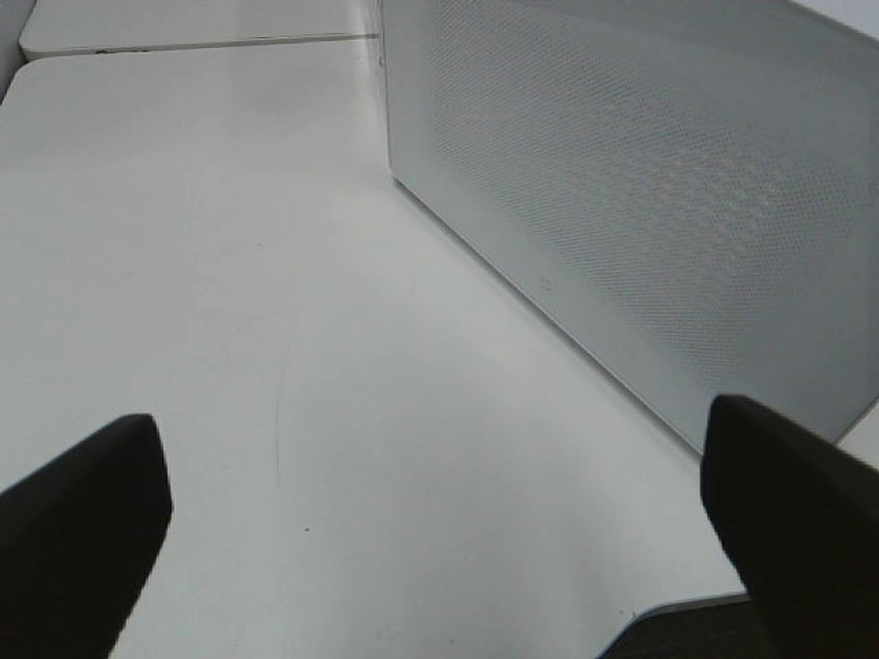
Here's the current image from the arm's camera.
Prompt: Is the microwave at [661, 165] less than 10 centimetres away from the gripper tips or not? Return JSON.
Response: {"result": false}

